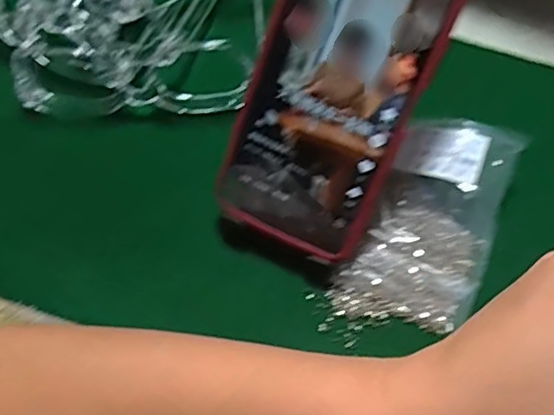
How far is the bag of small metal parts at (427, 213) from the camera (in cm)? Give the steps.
Edges: (460, 119), (394, 317)
True size: about 11.4 cm
Size in pixels = sqrt((460 - 394)^2 + (317 - 119)^2) = 209 px
Focal length: about 600 px
Distance = focal length * true size / size in pixels = 600 * 11.4 / 209 = 32.7 cm
